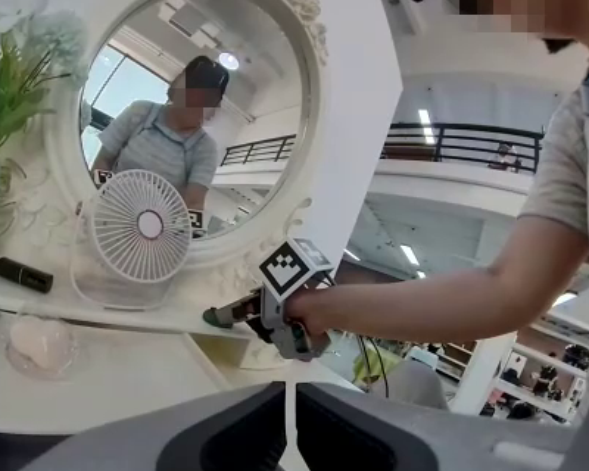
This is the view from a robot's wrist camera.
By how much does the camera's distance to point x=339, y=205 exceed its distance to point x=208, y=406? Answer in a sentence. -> It's 691 mm farther away.
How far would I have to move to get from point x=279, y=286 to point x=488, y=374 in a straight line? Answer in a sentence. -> The distance is about 2854 mm.
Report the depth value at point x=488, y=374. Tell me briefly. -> 1629 mm or so.
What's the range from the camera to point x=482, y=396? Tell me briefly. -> Looks like 1551 mm.
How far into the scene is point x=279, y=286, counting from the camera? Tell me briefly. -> About 275 mm.
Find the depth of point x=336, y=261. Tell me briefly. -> Roughly 826 mm.
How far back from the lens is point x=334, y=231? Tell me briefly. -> About 772 mm from the camera.
